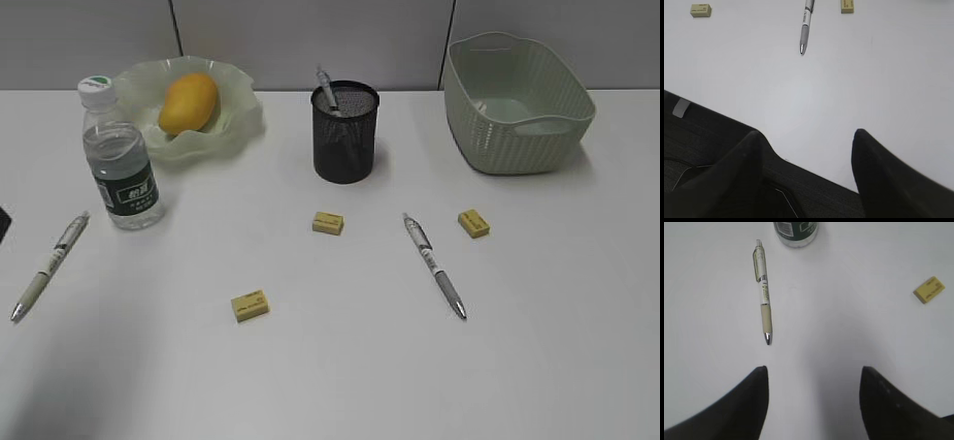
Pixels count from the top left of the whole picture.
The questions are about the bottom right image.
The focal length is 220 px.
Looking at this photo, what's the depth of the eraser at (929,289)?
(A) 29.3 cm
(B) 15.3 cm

A

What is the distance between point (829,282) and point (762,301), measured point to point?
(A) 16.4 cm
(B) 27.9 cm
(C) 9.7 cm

C

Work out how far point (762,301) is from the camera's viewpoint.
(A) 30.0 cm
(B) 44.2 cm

A

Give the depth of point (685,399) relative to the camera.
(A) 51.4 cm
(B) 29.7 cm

B

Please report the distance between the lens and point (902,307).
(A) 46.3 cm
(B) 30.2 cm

B

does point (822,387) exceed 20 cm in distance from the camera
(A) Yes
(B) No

A

